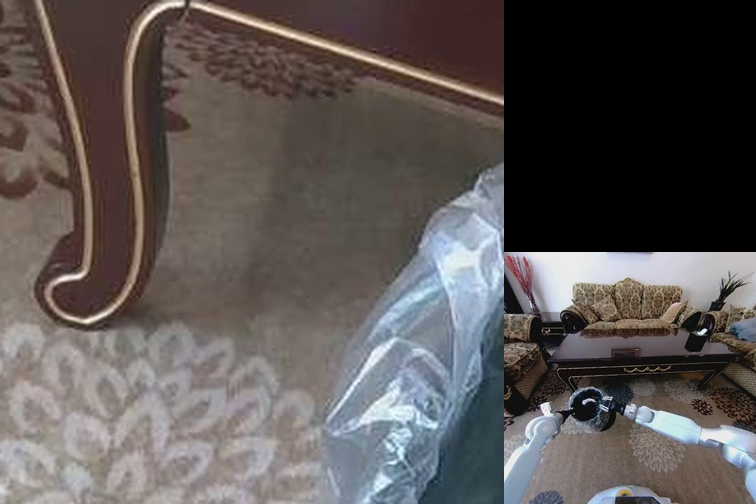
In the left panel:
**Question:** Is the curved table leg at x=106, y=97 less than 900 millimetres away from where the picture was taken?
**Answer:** Yep

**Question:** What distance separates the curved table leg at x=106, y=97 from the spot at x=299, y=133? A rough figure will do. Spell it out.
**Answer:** Five hundred twenty-three millimetres

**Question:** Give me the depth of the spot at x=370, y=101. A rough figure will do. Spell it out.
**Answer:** One thousand two hundred twenty-nine millimetres

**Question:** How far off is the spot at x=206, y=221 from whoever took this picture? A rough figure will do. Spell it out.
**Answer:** Nine hundred twelve millimetres

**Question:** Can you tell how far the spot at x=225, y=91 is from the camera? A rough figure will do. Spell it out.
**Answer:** One thousand one hundred forty-six millimetres

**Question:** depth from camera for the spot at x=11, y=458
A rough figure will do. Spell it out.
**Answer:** Six hundred twenty-eight millimetres

